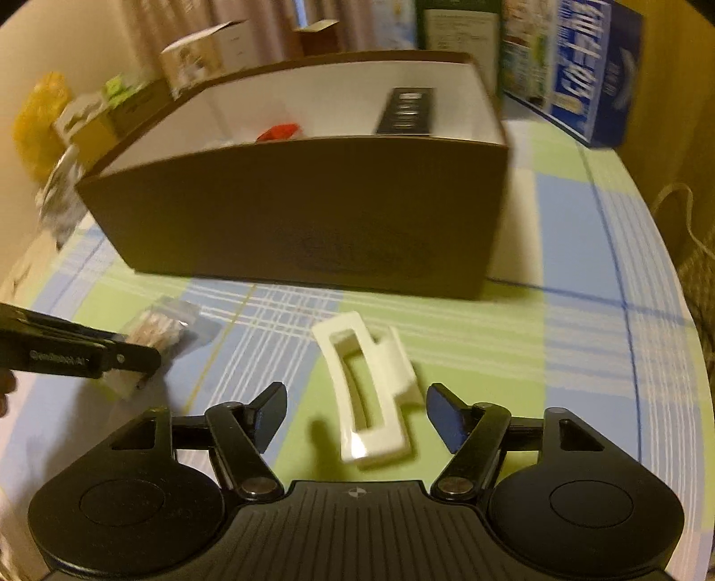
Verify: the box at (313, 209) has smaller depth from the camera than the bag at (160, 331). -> Yes
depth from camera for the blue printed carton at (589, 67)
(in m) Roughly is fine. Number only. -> 0.26
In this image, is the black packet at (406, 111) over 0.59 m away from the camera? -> No
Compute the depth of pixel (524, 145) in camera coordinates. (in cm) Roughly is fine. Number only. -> 35
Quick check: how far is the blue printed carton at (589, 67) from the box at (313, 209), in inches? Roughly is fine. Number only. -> 16
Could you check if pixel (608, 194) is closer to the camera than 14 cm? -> No
